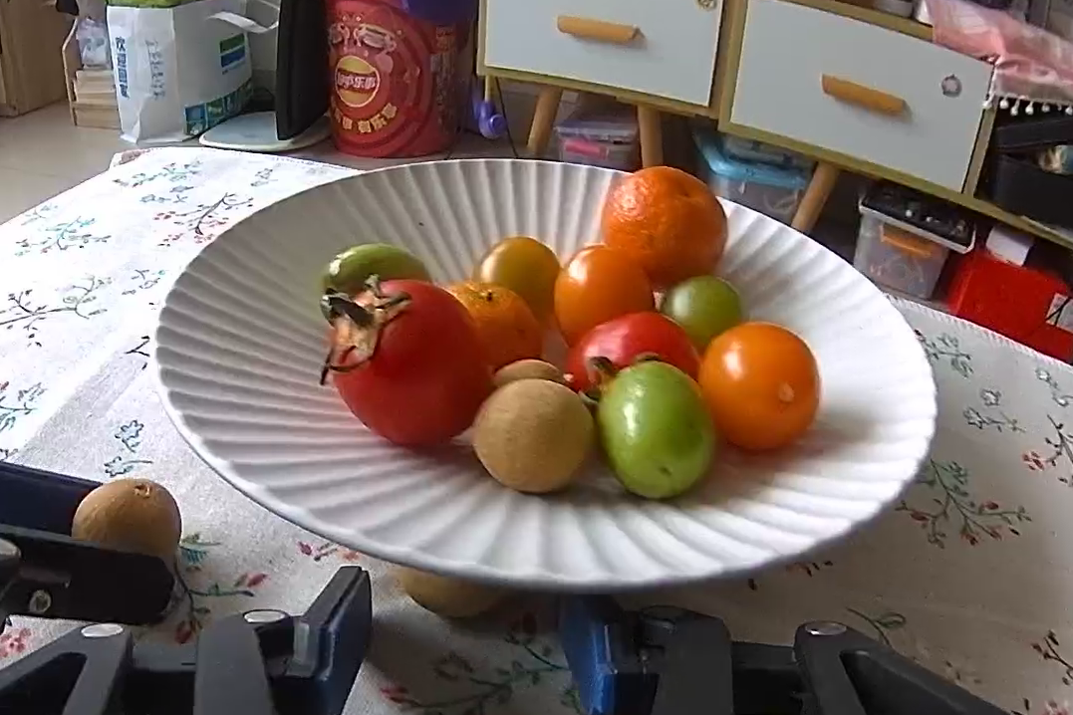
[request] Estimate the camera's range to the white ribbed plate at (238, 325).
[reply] 19 cm.
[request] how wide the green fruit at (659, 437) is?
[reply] 2 cm.
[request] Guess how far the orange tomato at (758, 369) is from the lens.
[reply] 16 cm.
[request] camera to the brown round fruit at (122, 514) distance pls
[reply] 15 cm.
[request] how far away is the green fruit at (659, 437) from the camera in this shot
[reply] 15 cm.
